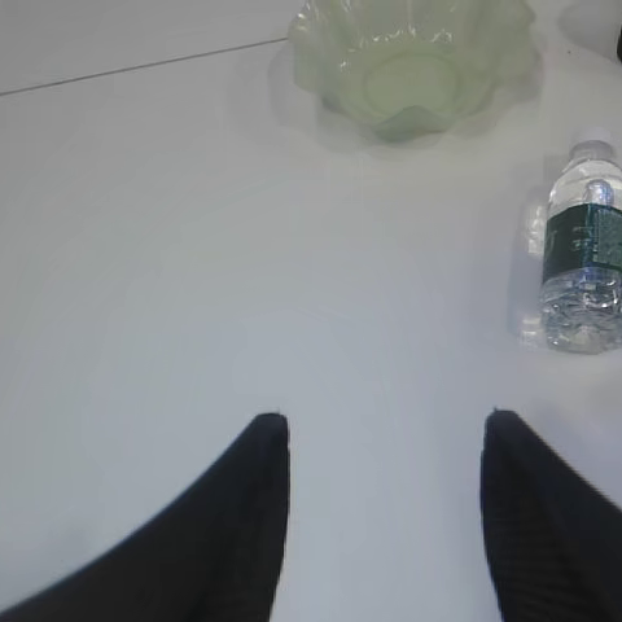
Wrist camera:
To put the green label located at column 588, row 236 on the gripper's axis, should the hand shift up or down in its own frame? Down.
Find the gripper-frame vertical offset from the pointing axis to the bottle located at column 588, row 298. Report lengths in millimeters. Down: 74 millimeters.
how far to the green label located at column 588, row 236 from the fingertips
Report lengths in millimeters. About 328 millimeters.
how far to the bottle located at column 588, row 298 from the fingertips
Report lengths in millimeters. About 305 millimeters.
